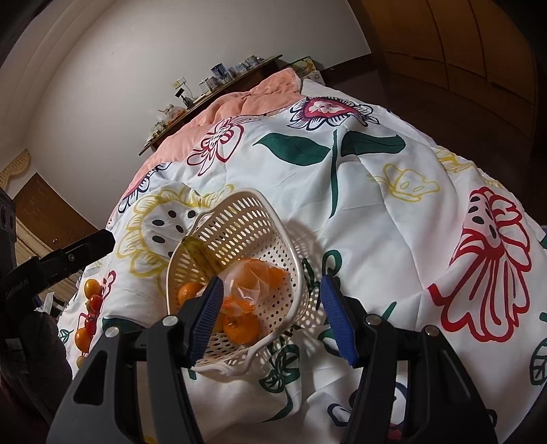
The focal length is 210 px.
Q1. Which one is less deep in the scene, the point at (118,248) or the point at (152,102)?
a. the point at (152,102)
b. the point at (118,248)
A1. b

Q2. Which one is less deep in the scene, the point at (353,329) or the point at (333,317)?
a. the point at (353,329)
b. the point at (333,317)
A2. a

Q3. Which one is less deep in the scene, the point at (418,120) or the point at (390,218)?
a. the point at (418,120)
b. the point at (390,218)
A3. b

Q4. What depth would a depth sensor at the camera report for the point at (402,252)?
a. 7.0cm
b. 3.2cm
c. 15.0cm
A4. c

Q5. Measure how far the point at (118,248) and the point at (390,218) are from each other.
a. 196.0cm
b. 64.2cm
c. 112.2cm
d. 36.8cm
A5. d

